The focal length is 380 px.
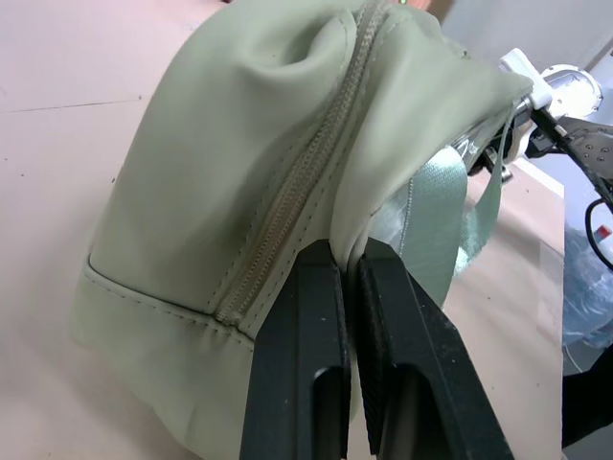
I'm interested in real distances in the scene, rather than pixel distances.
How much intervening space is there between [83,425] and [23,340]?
4.2 cm

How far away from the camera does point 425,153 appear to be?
0.088 m

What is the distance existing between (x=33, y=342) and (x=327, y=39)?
15.0cm

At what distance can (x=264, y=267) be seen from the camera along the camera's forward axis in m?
0.103

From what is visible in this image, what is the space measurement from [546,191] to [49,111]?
0.699 metres

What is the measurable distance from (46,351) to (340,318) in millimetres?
133

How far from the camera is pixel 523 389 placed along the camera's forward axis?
0.250m

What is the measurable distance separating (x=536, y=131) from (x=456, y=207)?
0.887 feet

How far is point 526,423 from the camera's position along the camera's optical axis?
22.9cm

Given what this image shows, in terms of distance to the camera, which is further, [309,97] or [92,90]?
[92,90]

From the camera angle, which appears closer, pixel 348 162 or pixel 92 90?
pixel 348 162

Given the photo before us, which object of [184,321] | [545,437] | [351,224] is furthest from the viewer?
[545,437]

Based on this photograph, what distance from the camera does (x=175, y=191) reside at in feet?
0.314

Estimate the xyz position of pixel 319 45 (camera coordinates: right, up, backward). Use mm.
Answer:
(3, 45, -91)

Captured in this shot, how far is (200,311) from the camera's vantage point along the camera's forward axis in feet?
0.351

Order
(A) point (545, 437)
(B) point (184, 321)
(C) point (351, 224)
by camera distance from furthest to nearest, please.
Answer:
(A) point (545, 437), (B) point (184, 321), (C) point (351, 224)

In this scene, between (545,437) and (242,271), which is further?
(545,437)

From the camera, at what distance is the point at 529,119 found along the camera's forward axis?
317mm

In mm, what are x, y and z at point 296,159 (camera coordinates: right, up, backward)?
(-3, 18, -98)

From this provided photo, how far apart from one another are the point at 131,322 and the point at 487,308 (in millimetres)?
277

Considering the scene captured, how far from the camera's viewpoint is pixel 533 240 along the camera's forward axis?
1.504 ft

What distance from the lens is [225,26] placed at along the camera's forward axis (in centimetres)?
9.3

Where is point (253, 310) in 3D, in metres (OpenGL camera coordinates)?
(-0.015, -0.022, -0.103)
